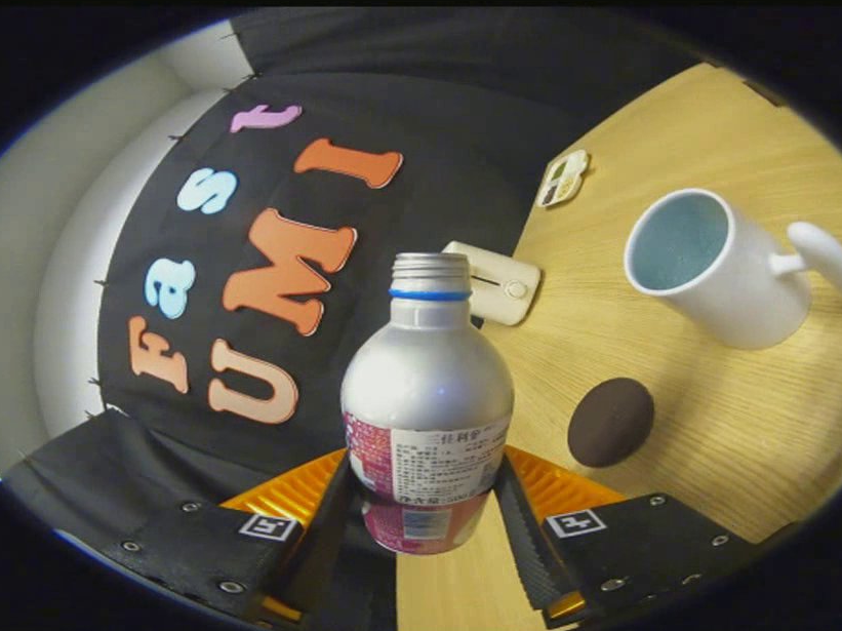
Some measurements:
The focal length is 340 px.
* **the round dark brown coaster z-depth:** 27 cm
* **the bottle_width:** 6 cm
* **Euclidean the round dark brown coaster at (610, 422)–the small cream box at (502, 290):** 29 cm
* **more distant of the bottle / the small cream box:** The small cream box
